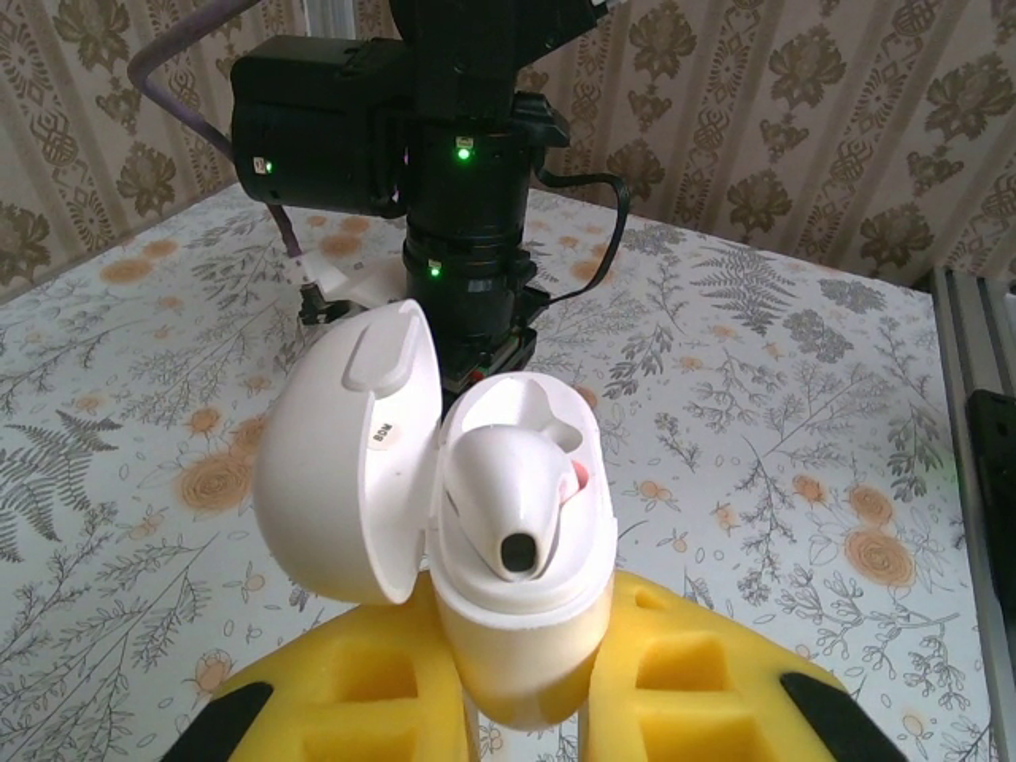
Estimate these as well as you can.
> the earbud, width
[millimetres]
12 mm
